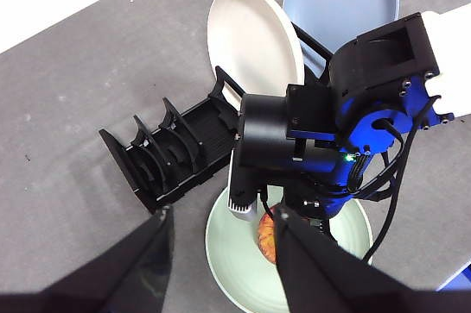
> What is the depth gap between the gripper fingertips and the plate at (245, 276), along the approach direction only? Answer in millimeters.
277 mm
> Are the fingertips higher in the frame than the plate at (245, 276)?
yes
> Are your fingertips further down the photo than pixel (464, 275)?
no
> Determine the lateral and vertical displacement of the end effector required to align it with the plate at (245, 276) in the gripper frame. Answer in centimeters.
2.7 cm to the right and 25.5 cm down
